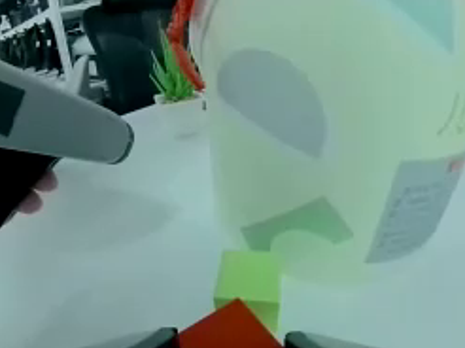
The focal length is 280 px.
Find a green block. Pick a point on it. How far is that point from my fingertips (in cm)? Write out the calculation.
Where the fingertips would meet: pixel (218, 328), depth ≈ 10.7 cm
Green block: pixel (250, 278), depth ≈ 12.8 cm
Forward = object depth - fingertip depth = 12.8 - 10.7 = 2.1 cm
Right of the fingertips ≈ 1.3 cm
Down from the fingertips ≈ -1.4 cm
Distance = sqrt(forward^2 + right^2 + down^2) = sqrt(2.1^2 + 1.3^2 + (-1.4)^2) = 2.8 cm
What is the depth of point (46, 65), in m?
1.241
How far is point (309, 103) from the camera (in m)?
0.107
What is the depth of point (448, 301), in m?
0.139
